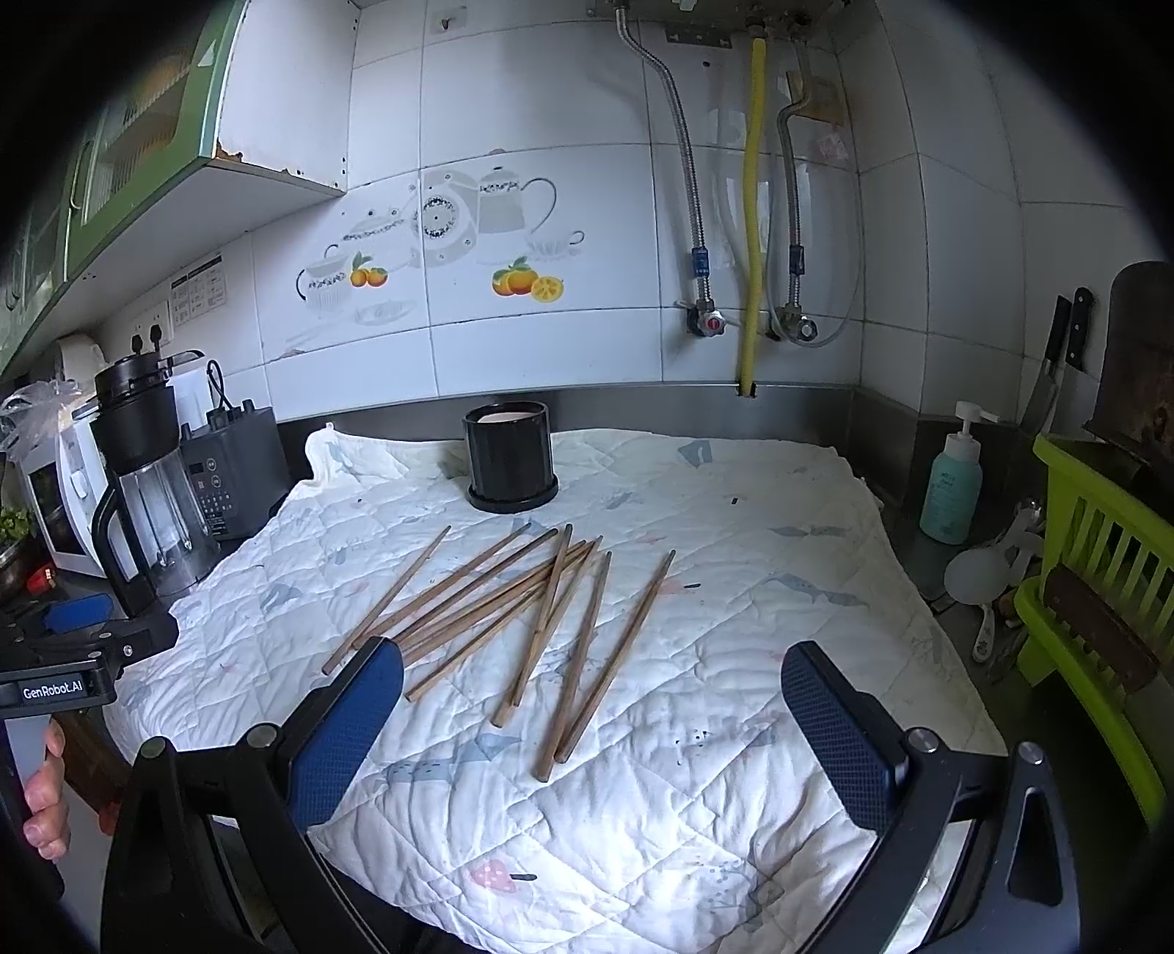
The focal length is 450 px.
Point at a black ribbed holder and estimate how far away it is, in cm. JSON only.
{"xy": [507, 439], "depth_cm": 49.7}
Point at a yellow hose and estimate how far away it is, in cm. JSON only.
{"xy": [748, 343], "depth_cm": 58.5}
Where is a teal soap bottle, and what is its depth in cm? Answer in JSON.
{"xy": [955, 478], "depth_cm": 38.2}
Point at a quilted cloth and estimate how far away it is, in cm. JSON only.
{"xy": [690, 826], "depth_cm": 19.2}
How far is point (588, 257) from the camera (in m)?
0.555
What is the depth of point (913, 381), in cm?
47.4
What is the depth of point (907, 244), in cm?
41.1
